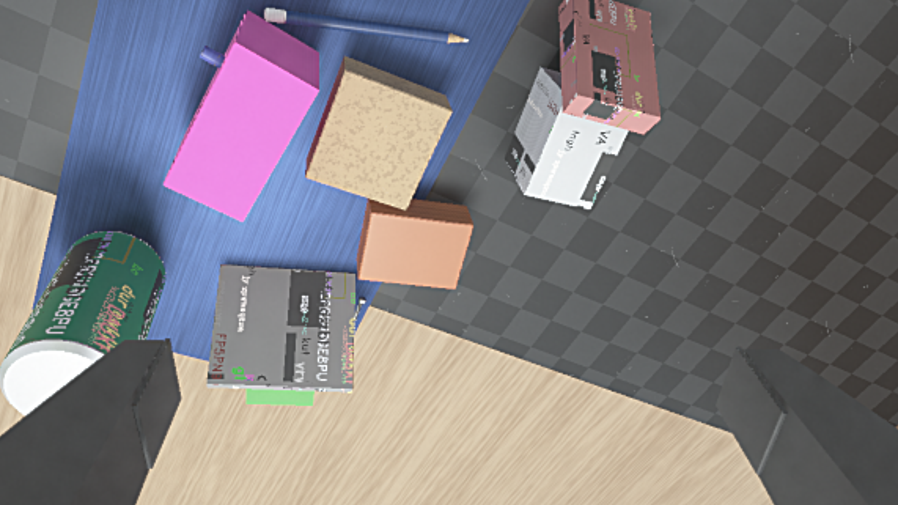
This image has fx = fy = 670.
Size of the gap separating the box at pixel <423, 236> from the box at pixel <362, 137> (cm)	0.5 cm
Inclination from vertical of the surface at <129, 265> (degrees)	0 degrees
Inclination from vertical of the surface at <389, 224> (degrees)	88 degrees
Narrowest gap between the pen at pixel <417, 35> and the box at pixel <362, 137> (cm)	1.5 cm
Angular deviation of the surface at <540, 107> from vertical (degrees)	0 degrees
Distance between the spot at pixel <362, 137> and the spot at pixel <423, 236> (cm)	8.2 cm
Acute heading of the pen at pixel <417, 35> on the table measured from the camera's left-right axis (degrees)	10 degrees
